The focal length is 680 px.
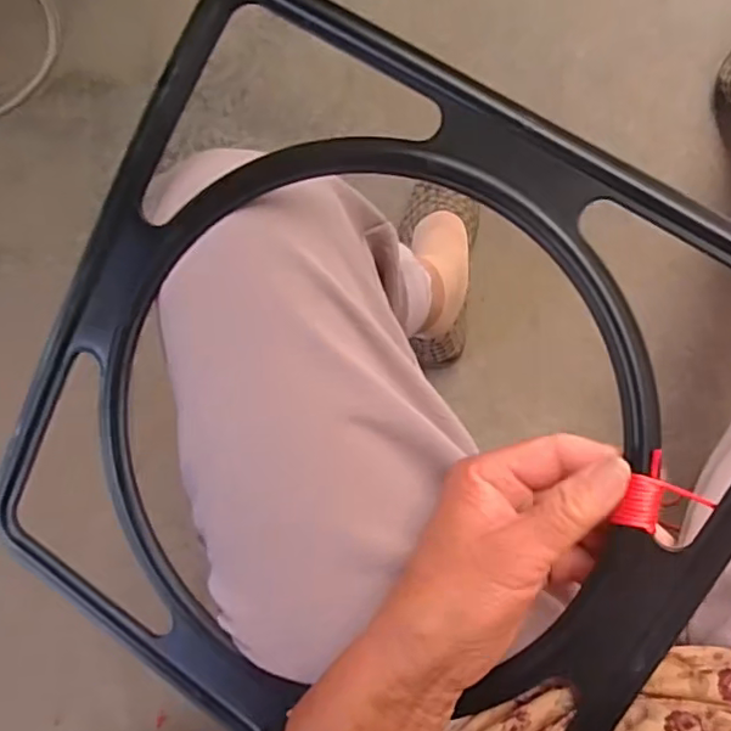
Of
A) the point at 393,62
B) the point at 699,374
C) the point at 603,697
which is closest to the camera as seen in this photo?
the point at 603,697

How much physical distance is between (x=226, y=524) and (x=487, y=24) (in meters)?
0.788

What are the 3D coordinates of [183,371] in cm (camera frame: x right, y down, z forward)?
(-8.8, 0.5, 35.5)

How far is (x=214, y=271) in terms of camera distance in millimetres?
336

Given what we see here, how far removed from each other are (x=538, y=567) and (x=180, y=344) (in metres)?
0.205

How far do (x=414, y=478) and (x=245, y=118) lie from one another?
0.744 metres

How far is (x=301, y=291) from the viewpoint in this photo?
12.90 inches

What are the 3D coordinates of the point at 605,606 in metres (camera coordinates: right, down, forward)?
(0.103, 0.104, 0.272)

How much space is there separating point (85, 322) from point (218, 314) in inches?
2.93

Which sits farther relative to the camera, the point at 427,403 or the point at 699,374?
the point at 699,374

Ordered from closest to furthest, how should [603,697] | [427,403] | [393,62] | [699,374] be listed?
[603,697], [393,62], [427,403], [699,374]

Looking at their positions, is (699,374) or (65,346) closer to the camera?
(65,346)

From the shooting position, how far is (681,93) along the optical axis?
78.7 cm

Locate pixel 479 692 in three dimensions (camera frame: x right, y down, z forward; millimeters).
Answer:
(53, 149, 292)

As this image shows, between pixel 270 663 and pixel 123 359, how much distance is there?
0.167 m

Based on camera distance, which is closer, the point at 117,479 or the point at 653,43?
the point at 117,479

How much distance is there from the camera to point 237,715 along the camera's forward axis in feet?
1.174

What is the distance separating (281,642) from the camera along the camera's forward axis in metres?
0.330

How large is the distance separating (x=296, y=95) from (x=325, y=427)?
0.694m

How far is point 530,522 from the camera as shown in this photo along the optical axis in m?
0.263

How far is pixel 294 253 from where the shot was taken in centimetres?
33.1

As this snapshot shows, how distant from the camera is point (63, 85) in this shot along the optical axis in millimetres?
1015

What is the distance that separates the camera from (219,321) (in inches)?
13.35
